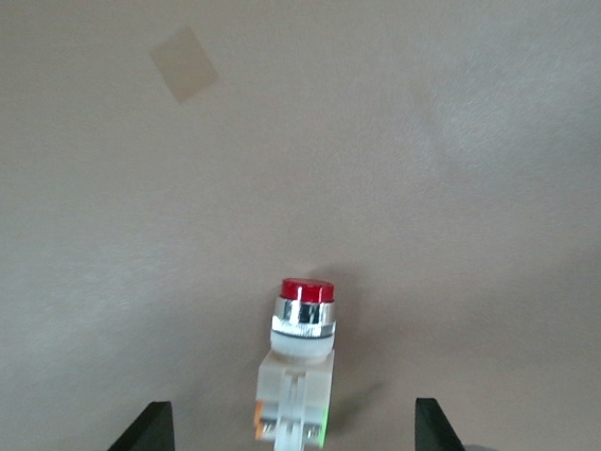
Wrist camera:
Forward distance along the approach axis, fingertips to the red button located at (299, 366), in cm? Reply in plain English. The gripper's remaining advance to be level with the red button located at (299, 366) is 1.2 centimeters.
